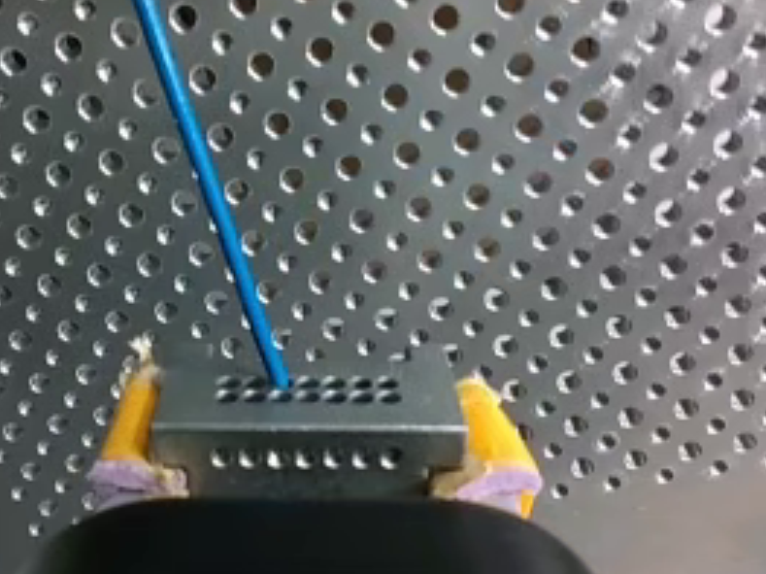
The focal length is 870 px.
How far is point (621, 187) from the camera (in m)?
0.29
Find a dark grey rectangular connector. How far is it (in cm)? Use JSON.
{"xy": [348, 435], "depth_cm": 11.6}
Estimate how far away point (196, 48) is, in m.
0.28
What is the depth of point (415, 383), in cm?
12.3
